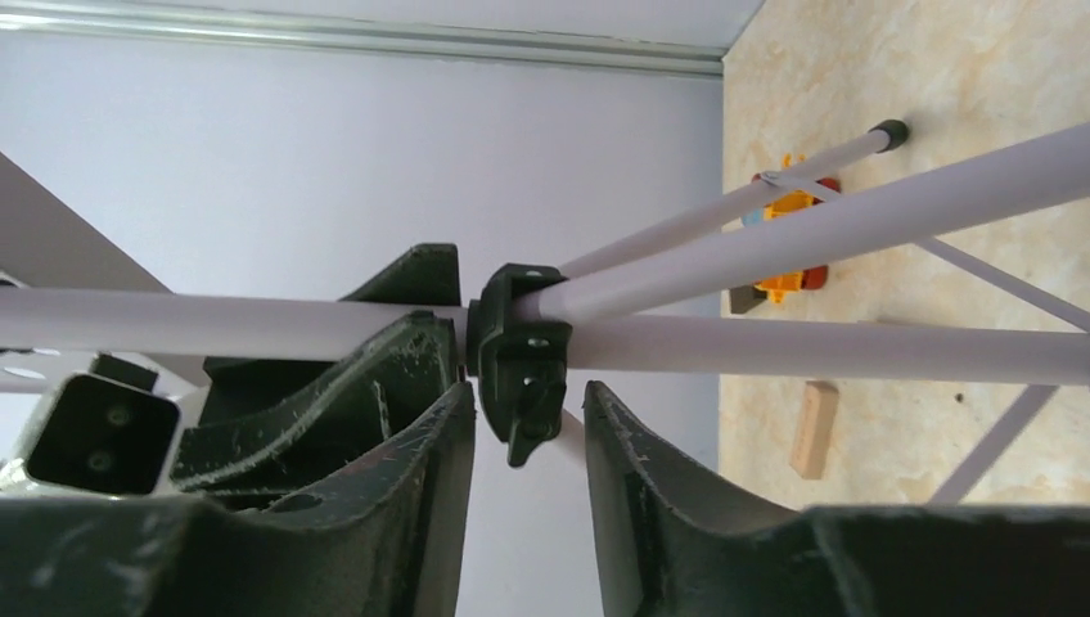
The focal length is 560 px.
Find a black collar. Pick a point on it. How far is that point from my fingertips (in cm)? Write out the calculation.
Where the fingertips would meet: at (530, 389), depth ≈ 14.9 cm
Black collar: at (521, 348), depth ≈ 15.1 cm
Forward = object depth - fingertip depth = 15.1 - 14.9 = 0.2 cm
Right of the fingertips ≈ -0.3 cm
Down from the fingertips ≈ -1.1 cm
Straight-line distance = sqrt(forward^2 + right^2 + down^2) = sqrt(0.2^2 + (-0.3)^2 + (-1.1)^2) = 1.2 cm
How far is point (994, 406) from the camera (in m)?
0.285
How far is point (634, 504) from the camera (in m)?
0.071
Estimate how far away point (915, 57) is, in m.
0.354
